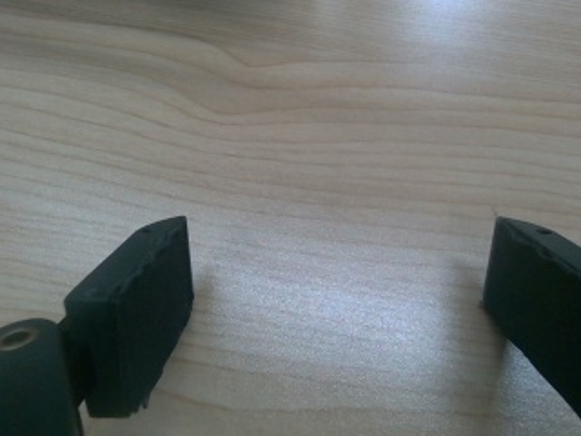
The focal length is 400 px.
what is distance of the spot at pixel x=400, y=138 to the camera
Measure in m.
About 0.129 m.
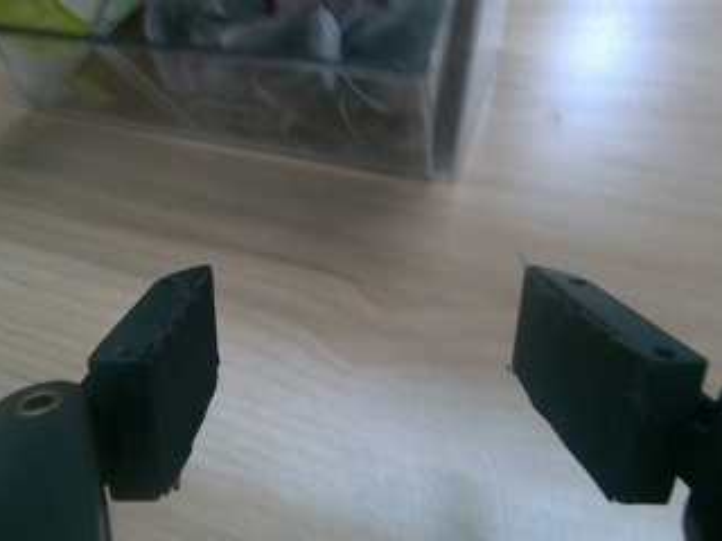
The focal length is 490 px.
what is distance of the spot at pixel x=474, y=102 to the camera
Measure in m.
About 0.256 m.
